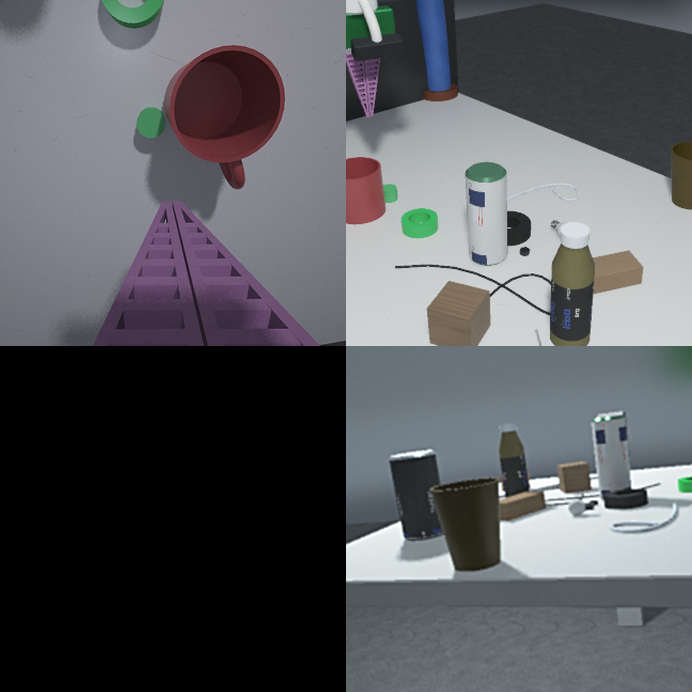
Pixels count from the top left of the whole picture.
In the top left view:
**Question:** Does the cylinder lie closer than 28 centimeters to the tips of the claw? (Y/N)
**Answer:** Y

**Question:** Relative to where the hand is now, is the roll of tape left or right? Reply in plain English.
**Answer:** I'm going with left.

**Question:** Work out how far left or right the mug is from the claw. Use cm. Reply in plain English.
**Answer:** Approximately 6.2 centimeters right.

**Question:** Along the approach axis only, how far from the fingertips to the roll of tape, in cm? Reply in plain English.
**Answer:** 11.8 centimeters along the approach axis.

